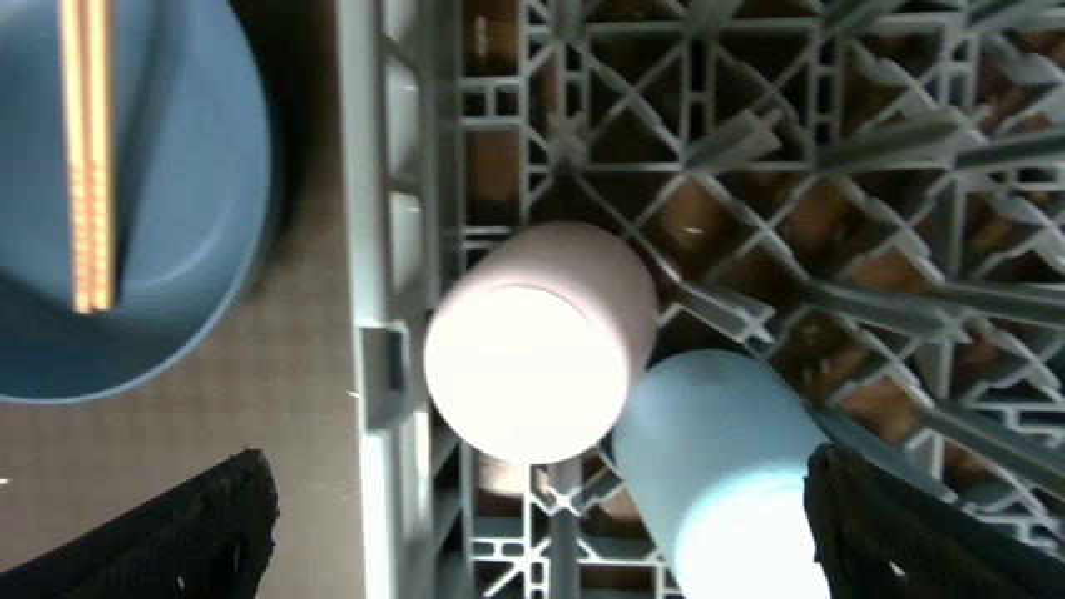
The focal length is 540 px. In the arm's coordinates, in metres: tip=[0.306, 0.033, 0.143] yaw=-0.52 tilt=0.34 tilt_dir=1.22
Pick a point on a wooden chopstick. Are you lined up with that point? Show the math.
Wooden chopstick: pixel (90, 30)
Where the gripper would land: (539, 411)
Offset right in the image ≈ -0.173 m
Offset up in the image ≈ 0.125 m
Image right, in the arm's axes = (cos(yaw), sin(yaw)) = (cos(-0.52), sin(-0.52)) = (0.868, -0.497)
Image up, in the arm's axes = (-sin(yaw), cos(yaw)) = (0.497, 0.868)
Move = offset right * image right + offset up * image up = -0.173 * (0.868, -0.497) + 0.125 * (0.497, 0.868) = (-0.088, 0.194) m
New position = tip + move = (0.306, 0.033) + (-0.088, 0.194) = (0.218, 0.227) m
Distance to move = sqrt((-0.088)^2 + 0.194^2) = 0.213 m
Lined up (within 0.02 m)? 0.213 >= 0.02, so no
